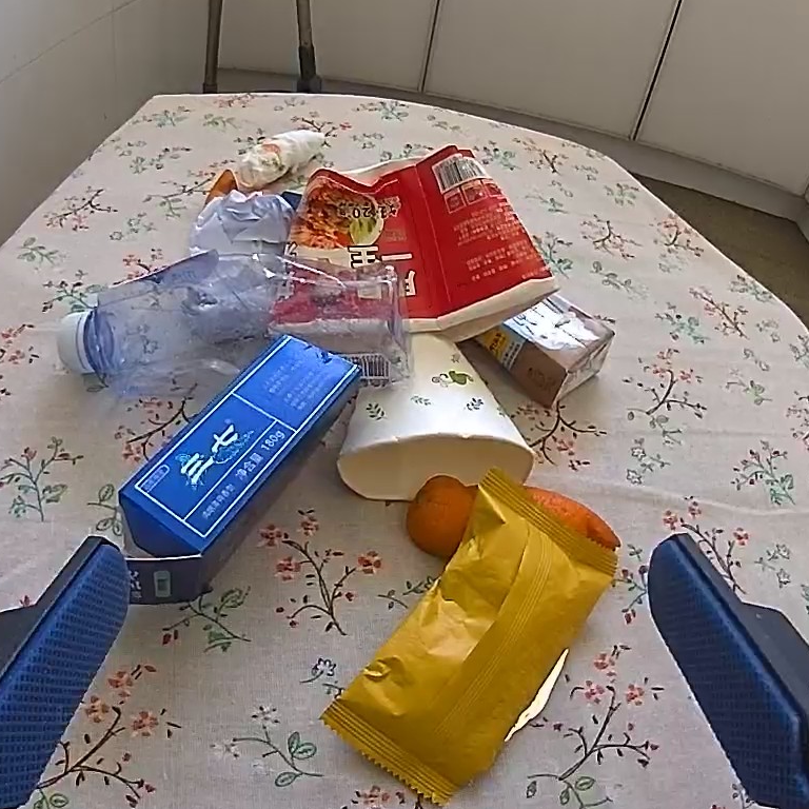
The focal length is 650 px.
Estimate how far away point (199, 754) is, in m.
0.203
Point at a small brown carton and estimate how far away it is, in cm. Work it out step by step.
Pixel: (552, 346)
Endpoints: (512, 379), (579, 309)
Span in pixels = √((579 - 512)² + (379 - 309)²) = 97 px
Physical span ≈ 5.5 cm
Depth = focal length × physical span / span in pixels = 650 × 5.5 / 97 = 36.9 cm
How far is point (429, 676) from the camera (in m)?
0.216
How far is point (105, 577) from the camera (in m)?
0.097
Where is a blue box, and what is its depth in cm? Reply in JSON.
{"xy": [195, 497], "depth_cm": 22.2}
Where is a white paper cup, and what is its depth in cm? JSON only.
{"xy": [441, 421], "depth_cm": 28.1}
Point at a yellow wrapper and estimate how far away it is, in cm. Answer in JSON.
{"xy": [430, 711], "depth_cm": 20.8}
